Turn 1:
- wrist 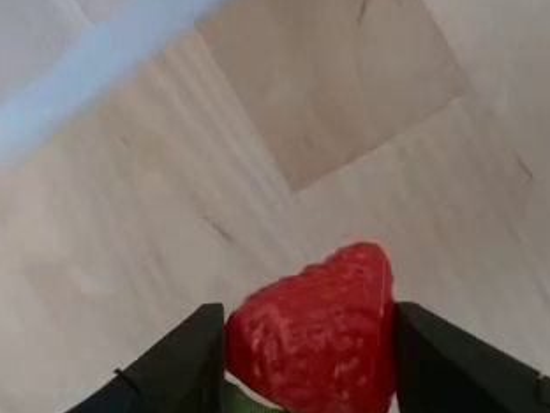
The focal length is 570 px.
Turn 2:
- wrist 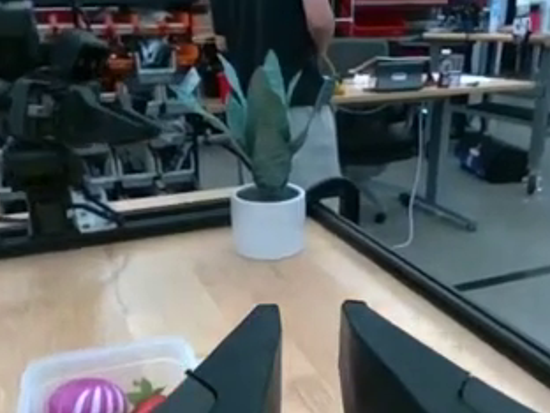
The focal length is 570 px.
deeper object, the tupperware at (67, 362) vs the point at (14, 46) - the point at (14, 46)
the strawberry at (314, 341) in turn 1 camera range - 3.7 in
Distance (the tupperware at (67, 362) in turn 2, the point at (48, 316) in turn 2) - 7.4 in
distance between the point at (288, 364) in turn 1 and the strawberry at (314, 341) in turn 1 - 0.2 in
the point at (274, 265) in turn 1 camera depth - 5.9 in
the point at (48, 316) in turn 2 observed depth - 22.6 in
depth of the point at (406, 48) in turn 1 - 5.0 in
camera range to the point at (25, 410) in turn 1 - 7.6 in
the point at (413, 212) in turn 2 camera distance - 140.7 in
